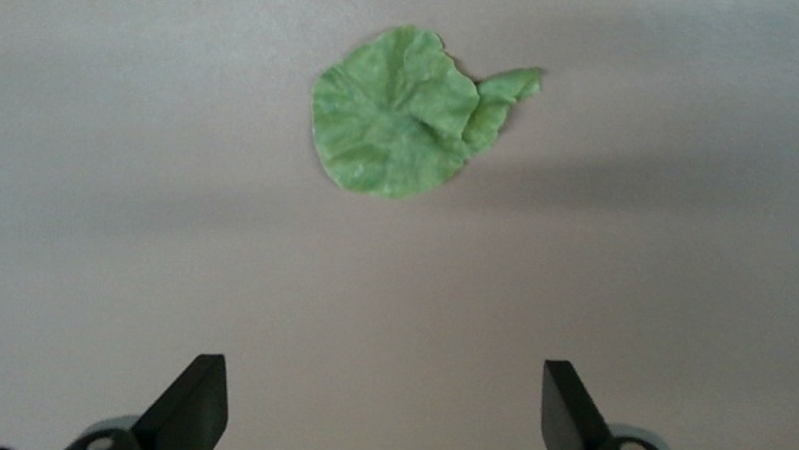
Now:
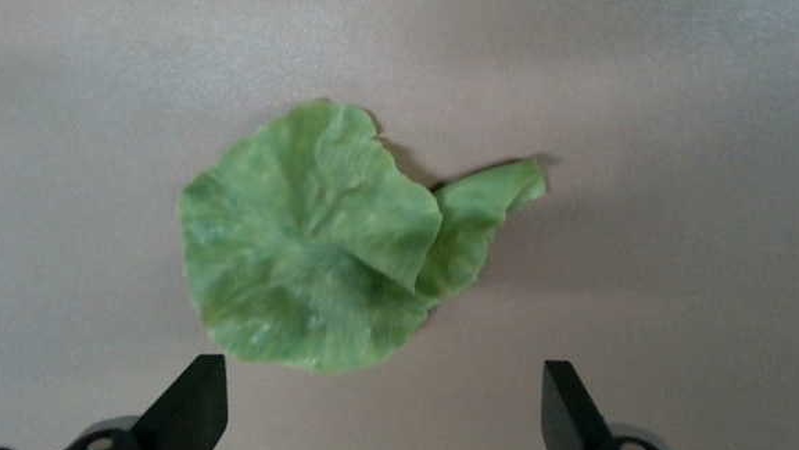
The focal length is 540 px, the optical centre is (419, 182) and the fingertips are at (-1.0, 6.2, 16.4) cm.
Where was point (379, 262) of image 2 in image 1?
[440, 122]
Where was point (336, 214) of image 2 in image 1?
[414, 95]
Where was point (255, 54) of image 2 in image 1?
out of view
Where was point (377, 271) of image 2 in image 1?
[437, 130]
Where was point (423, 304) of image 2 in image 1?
[461, 156]
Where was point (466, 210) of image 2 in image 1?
[493, 96]
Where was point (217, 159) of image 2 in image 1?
[342, 58]
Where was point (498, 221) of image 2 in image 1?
[511, 102]
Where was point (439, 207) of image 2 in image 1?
[477, 92]
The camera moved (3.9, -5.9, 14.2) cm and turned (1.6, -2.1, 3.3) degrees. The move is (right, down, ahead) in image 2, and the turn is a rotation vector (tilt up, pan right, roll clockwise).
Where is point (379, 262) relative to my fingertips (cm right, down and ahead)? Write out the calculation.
In image 1: (440, 122)
Lens distortion: small
Corrected for the turn = (440, 122) rotated by (-1.6, 2.1, -3.3) degrees = (457, 135)
Parallax in y = 135 - 262 = -127 px
Pixels from centre = 135 - 182 = -47 px
Depth = (focal length × move down - pixels from centre × move ahead) / parallax = (540 × (-5.9) - (-47) × 14.2) / (-127) = (-3186 - (-667.4)) / (-127) = -2518.6 / (-127) = 19.8 cm
Right of the camera = (x - centre x) × depth / focal length = (379 - 419) × 19.8 / 540 = -1.5 cm
Down from the camera = (y - centre y) × depth / focal length = (262 - 182) × 19.8 / 540 = 2.9 cm
Offset = (right, down, depth) - fingertips = (-1.5, 2.9, 19.8) - (-1.0, 6.2, 16.4) = (-0.5, -3.3, 3.4) cm
Is that point where the fingertips would close? no
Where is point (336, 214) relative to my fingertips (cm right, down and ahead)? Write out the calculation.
In image 1: (414, 95)
Lens distortion: small
Corrected for the turn = (414, 95) rotated by (-1.6, 2.1, -3.3) degrees = (429, 110)
Parallax in y = 110 - 214 = -104 px
Pixels from centre = 110 - 182 = -72 px
Depth = (focal length × move down - pixels from centre × move ahead) / parallax = (540 × (-5.9) - (-72) × 14.2) / (-104) = (-3186 - (-1022.4)) / (-104) = -2163.6 / (-104) = 20.8 cm
Right of the camera = (x - centre x) × depth / focal length = (336 - 419) × 20.8 / 540 = -3.2 cm
Down from the camera = (y - centre y) × depth / focal length = (214 - 182) × 20.8 / 540 = 1.2 cm
Offset = (right, down, depth) - fingertips = (-3.2, 1.2, 20.8) - (-1.0, 6.2, 16.4) = (-2.2, -5.0, 4.4) cm
Is that point where the fingertips would close? no
